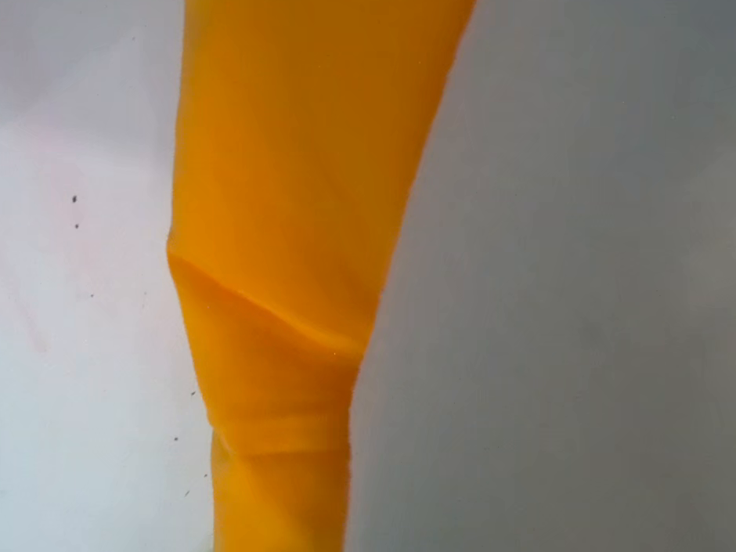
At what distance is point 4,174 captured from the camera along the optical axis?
176mm

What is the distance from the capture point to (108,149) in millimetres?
170

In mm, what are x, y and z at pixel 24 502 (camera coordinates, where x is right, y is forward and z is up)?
(-112, 194, -70)

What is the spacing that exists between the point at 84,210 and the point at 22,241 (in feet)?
0.07

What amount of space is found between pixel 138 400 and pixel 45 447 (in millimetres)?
36

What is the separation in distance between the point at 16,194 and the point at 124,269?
37mm

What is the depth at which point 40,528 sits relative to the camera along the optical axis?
19.5cm

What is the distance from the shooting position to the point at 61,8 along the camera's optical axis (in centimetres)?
16.5

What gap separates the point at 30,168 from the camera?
174 mm

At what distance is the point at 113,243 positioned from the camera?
0.17 meters

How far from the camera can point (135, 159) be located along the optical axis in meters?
0.17

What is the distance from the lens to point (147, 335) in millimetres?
178

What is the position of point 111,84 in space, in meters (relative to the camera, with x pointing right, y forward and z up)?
(-0.072, 0.166, 0.052)

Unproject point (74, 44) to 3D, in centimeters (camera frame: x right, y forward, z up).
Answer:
(-8.1, 16.6, 6.2)

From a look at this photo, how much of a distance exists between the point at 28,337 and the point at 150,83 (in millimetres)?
84

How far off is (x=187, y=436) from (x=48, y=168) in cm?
8.7

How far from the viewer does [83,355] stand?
0.18 m
